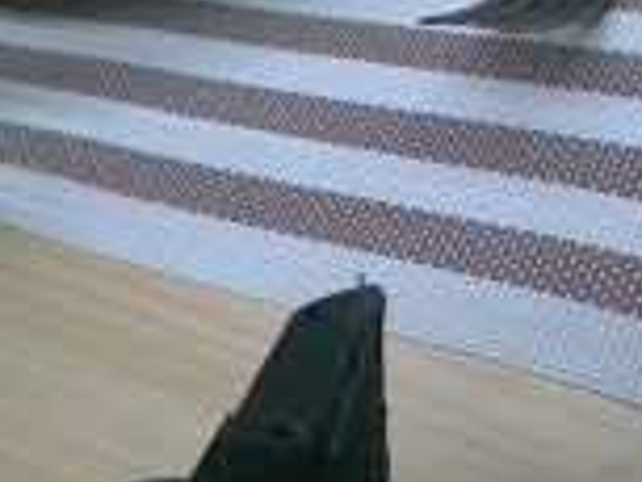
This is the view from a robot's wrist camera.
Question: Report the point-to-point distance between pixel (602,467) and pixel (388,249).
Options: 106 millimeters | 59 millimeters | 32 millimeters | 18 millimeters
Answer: 59 millimeters

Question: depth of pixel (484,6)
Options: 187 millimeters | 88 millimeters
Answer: 187 millimeters

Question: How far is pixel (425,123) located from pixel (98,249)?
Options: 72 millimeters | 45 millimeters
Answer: 72 millimeters

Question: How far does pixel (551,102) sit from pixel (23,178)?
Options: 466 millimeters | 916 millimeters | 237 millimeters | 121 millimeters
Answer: 121 millimeters

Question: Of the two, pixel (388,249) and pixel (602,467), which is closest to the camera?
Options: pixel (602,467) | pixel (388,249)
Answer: pixel (602,467)

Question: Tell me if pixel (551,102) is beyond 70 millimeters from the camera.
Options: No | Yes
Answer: Yes

